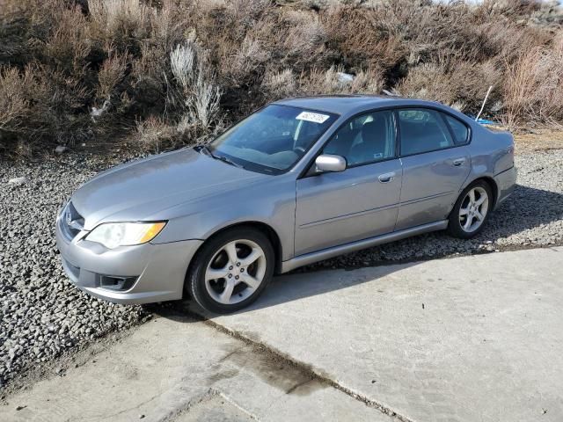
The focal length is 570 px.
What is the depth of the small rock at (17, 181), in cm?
703.5
